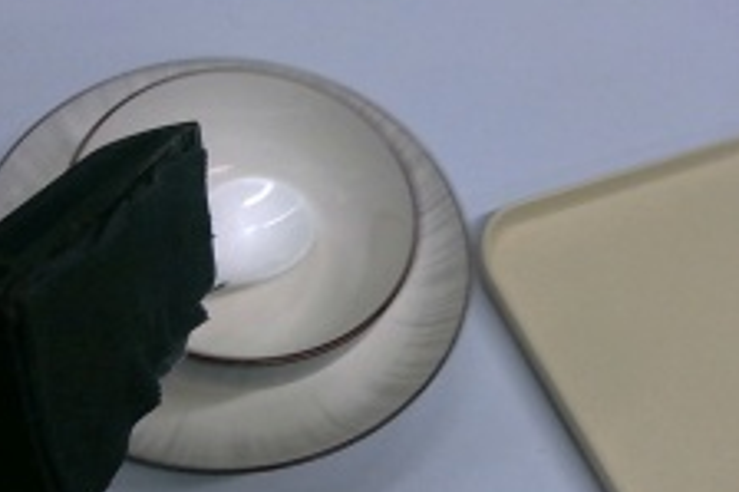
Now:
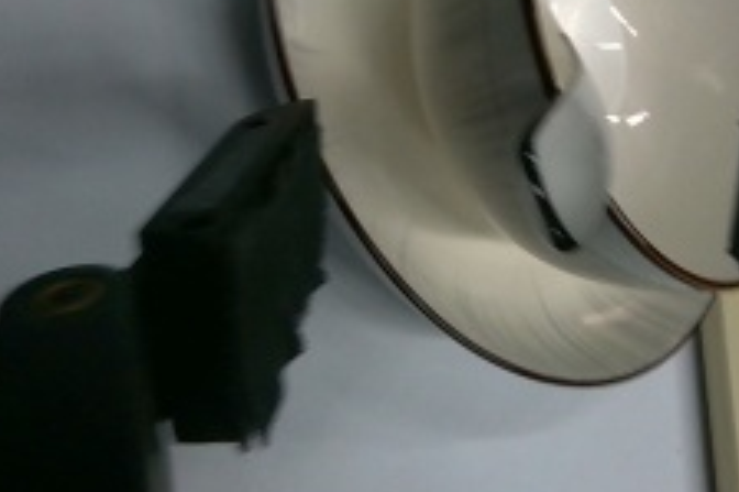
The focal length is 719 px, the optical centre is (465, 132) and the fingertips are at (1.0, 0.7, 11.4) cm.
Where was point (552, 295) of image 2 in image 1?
[330, 392]
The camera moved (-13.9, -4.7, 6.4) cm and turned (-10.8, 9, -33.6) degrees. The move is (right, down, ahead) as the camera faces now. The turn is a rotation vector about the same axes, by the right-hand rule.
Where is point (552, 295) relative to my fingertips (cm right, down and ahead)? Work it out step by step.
Match in image 1: (330, 392)
Lens distortion: small
With the camera's turn undone = (330, 392) rotated by (10.8, -9, 33.6) degrees = (135, 113)
Disparity in x = 135 - 552 = -417 px
Pixels from centre = 135 - 465 = -330 px
Depth = (focal length * move right - pixels from centre * move ahead) / disparity = (719 * (-13.9) - (-330) * 6.4) / (-417) = (-9994.1 - (-2112)) / (-417) = -7882.1 / (-417) = 18.9 cm
Right of the camera = (x - centre x) * depth / focal length = (552 - 465) * 18.9 / 719 = 2.3 cm
Down from the camera = (y - centre y) * depth / focal length = (295 - 132) * 18.9 / 719 = 4.3 cm
Offset = (right, down, depth) - fingertips = (2.3, 4.3, 18.9) - (1.0, 0.7, 11.4) = (1.3, 3.6, 7.5) cm
Between the fingers? no
